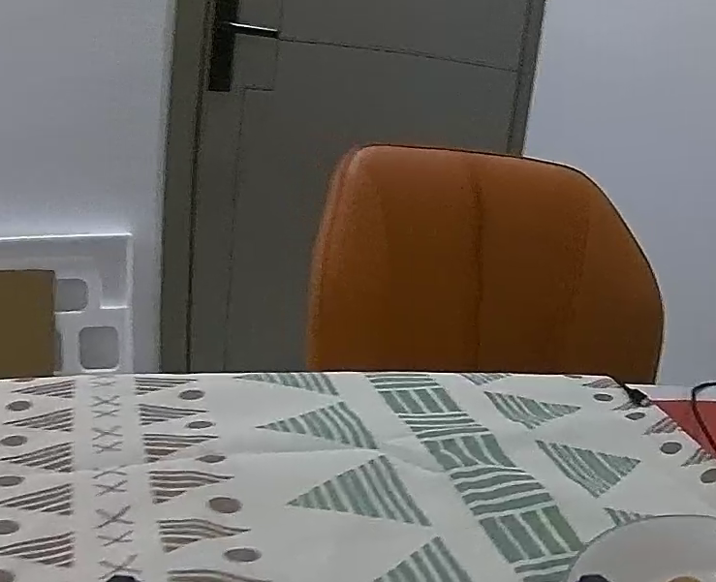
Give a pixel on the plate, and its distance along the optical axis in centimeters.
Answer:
[689, 542], 34.2 centimeters

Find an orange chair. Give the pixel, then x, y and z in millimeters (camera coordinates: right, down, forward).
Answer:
(485, 261), at (156, -38, 880)

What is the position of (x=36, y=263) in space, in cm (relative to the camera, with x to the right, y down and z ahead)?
(-75.2, -8.5, 158.2)

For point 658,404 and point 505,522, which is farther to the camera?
point 658,404

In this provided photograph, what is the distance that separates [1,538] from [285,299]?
1.48 m

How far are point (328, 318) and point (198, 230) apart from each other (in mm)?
1050

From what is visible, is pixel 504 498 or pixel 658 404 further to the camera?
pixel 658 404

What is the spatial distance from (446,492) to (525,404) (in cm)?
15.9

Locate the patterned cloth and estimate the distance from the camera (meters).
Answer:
(330,484), 0.411 meters

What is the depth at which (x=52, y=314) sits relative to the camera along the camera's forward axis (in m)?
1.60

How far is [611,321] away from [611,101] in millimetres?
776

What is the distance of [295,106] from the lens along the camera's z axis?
1.67m

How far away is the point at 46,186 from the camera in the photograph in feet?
5.14

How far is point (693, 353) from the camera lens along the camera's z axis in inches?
47.66

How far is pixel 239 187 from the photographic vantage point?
169.2cm

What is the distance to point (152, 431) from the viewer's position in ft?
1.48

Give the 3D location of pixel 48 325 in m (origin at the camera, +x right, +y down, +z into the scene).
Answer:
(-0.732, 0.063, 1.603)

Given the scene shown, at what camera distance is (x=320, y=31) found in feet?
5.34

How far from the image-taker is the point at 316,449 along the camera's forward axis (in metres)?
0.45

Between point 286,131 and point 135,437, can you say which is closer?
point 135,437
